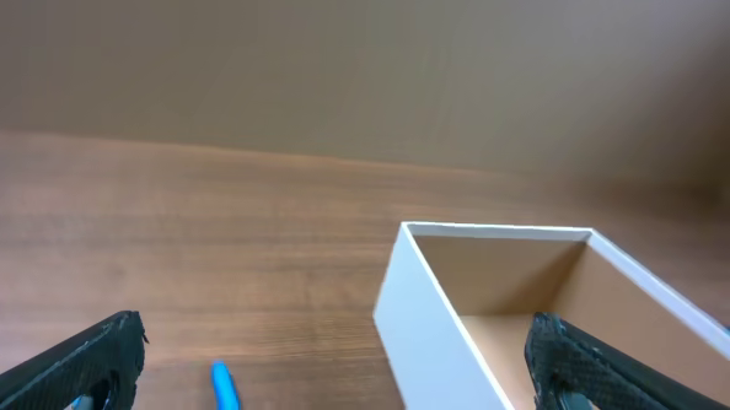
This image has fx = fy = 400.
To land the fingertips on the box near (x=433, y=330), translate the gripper 6 cm to the right, 11 cm down and 11 cm forward.
